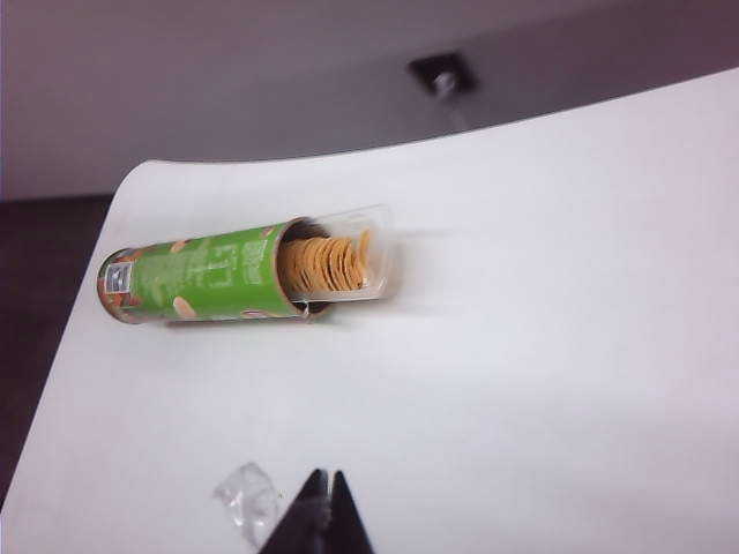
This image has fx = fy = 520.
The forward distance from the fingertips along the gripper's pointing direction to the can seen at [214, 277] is 0.249 metres.
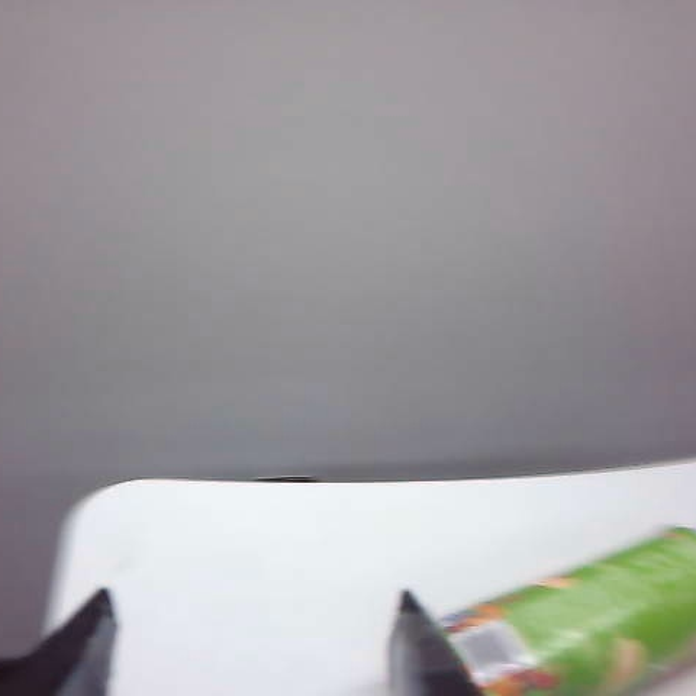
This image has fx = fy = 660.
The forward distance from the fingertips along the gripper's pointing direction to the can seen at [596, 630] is 0.161 metres.
